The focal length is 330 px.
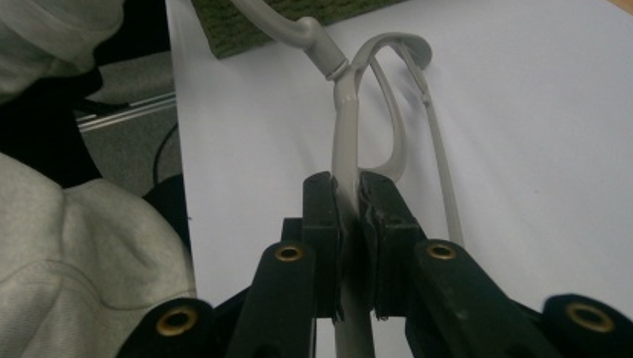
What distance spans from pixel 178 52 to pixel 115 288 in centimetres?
28.0

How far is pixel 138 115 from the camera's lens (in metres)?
1.345

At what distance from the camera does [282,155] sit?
30.3 cm

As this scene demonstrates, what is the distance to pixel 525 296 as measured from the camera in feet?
0.716

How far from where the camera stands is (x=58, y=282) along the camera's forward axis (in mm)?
225

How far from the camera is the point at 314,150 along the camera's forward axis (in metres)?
0.303

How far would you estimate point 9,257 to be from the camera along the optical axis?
0.219 m

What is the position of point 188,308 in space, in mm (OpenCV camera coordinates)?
(-22, 22, 56)

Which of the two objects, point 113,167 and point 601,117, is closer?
point 601,117

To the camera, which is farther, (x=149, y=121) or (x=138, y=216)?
(x=149, y=121)

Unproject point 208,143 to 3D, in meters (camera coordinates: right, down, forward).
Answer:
(-0.104, -0.035, 0.320)

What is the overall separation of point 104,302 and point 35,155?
21.4 cm

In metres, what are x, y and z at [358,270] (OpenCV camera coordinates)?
(0.011, 0.023, 0.085)

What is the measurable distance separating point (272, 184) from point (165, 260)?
4.66 inches

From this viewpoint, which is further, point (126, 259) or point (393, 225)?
point (126, 259)

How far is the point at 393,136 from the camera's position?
0.973 feet

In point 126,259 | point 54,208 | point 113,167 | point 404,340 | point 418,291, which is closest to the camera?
point 418,291

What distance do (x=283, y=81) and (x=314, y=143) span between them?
0.094 metres

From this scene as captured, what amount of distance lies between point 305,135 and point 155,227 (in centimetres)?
16.9

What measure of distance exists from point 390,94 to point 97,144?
1.338 meters

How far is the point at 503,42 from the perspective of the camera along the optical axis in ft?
1.176

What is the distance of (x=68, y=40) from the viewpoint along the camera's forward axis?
0.273 m

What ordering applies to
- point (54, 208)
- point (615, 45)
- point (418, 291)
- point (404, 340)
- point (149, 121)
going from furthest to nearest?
point (149, 121) > point (615, 45) > point (54, 208) > point (404, 340) > point (418, 291)
